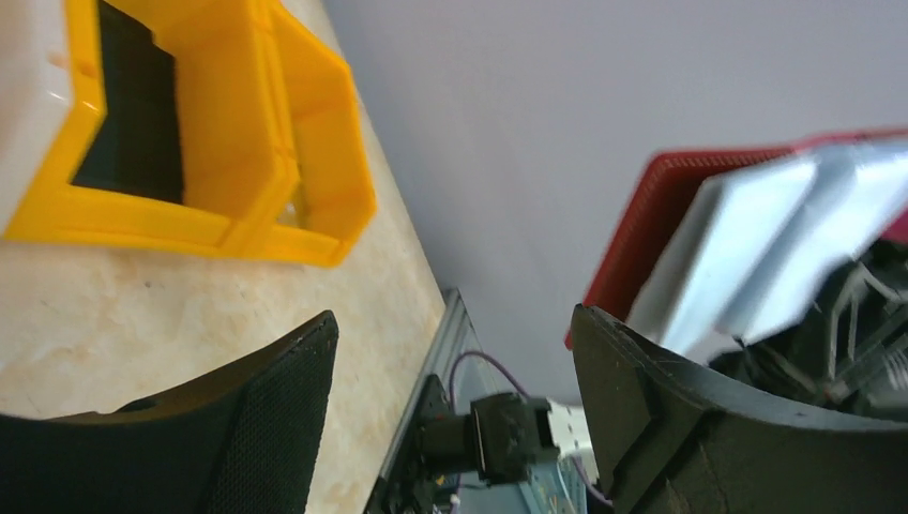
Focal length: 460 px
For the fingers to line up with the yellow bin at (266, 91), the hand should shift 12.6 centimetres to the left.
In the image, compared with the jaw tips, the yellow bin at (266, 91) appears higher.
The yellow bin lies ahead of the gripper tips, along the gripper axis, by 18.9 centimetres.
